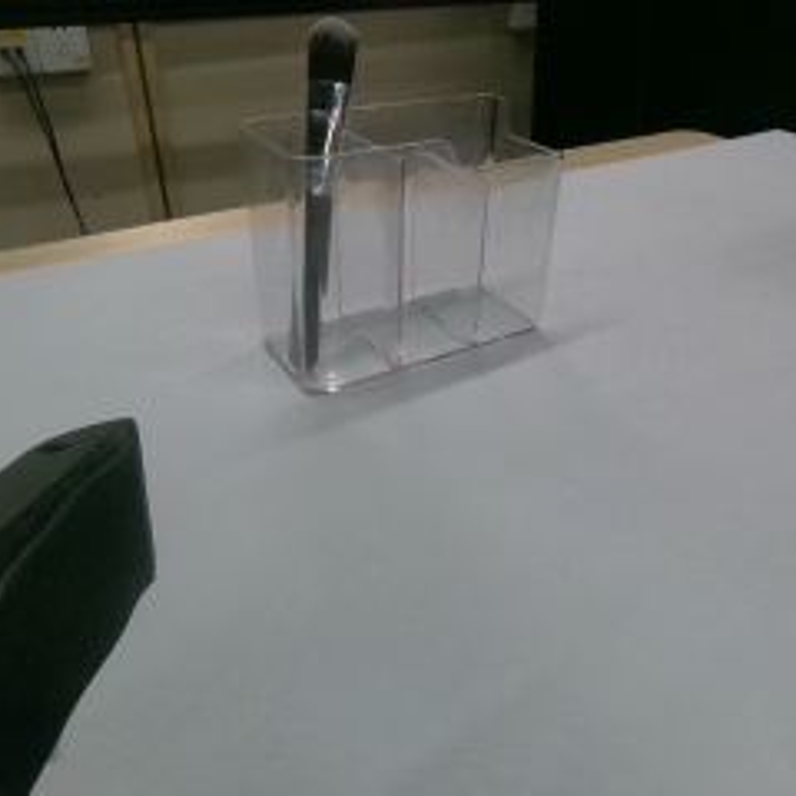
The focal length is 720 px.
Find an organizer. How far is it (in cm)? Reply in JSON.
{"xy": [439, 187], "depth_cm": 28.1}
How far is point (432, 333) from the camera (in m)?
0.318
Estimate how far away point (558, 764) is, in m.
0.175
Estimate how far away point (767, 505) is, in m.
0.255
